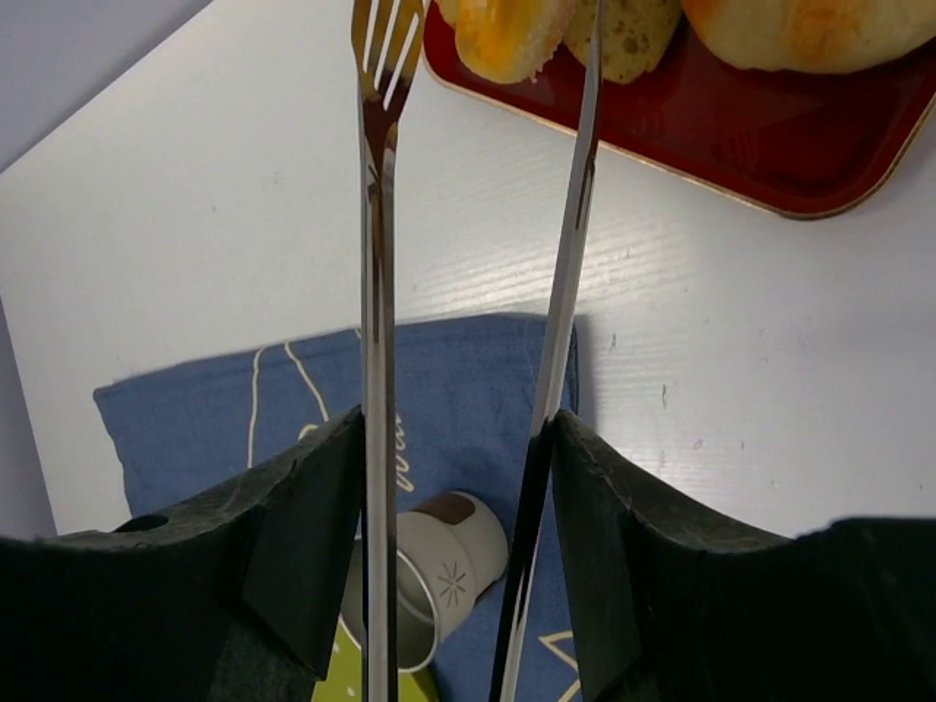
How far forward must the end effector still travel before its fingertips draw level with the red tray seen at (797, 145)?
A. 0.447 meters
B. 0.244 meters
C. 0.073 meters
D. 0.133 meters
D

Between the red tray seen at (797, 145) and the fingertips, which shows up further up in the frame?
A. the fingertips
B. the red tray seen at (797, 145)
B

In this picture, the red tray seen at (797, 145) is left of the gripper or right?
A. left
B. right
B

